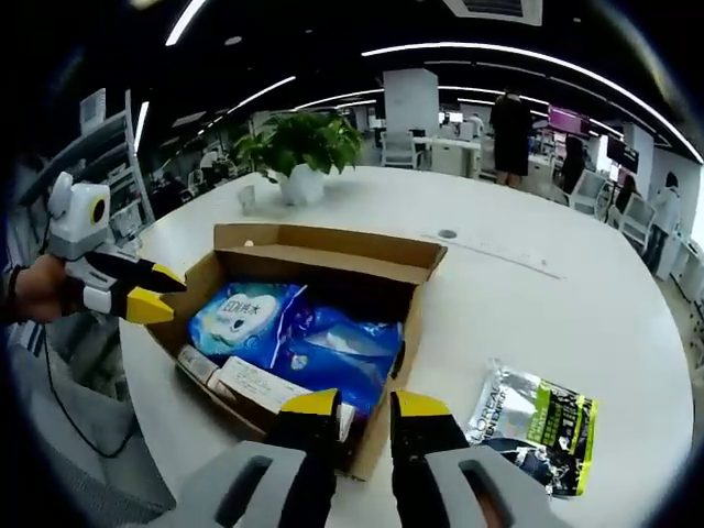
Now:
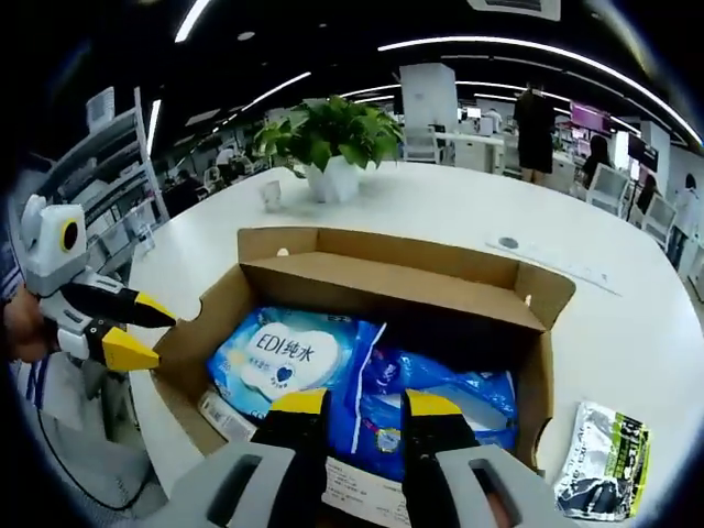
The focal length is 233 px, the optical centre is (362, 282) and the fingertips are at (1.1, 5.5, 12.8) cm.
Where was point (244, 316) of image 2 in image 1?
[217, 290]
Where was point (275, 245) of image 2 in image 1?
[243, 238]
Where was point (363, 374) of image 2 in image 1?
[286, 319]
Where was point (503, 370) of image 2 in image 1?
[395, 321]
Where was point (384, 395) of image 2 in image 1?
[305, 337]
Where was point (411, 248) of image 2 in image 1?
[350, 238]
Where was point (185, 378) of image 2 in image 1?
[170, 336]
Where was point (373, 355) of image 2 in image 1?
[300, 309]
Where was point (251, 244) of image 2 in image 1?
[224, 236]
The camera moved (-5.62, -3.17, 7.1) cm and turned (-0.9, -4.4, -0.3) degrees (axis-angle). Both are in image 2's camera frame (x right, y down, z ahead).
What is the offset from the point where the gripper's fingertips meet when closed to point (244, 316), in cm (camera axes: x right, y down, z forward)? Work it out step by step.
Same point in image 1: (217, 290)
Lens distortion: large, but it has little effect on this depth
Corrected for the turn = (217, 290) rotated by (0.9, 4.4, 0.3) degrees = (241, 285)
Parallax in y = 285 - 316 = -31 px
Pixels from centre = 285 - 282 = 3 px
Depth = (focal length * move down - pixels from centre * move ahead) / parallax = (233 * (-3.17) - 3 * 7.1) / (-31) = (-738.61 - 21.3) / (-31) = -759.91 / (-31) = 24.5 cm
Right of the camera ≈ -13.7 cm
Down from the camera ≈ 3.9 cm
From the fingertips = (right, down, depth) - fingertips = (-13.7, 3.9, 24.5) - (1.1, 5.5, 12.8) = (-14.8, -1.6, 11.7) cm
If I closed now, would that point be between the fingertips? no
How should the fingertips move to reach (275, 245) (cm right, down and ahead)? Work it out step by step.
Same point in image 1: (243, 238)
Lens distortion: too large to triangulate
Depth by eye ≈ 28.3 cm
Right of the camera ≈ -11.2 cm
Down from the camera ≈ -4.7 cm
From the fingertips = (right, down, depth) - fingertips = (-11.2, -4.7, 28.3) - (1.1, 5.5, 12.8) = (-12.3, -10.2, 15.5) cm
If I closed now, would that point be between the fingertips? no
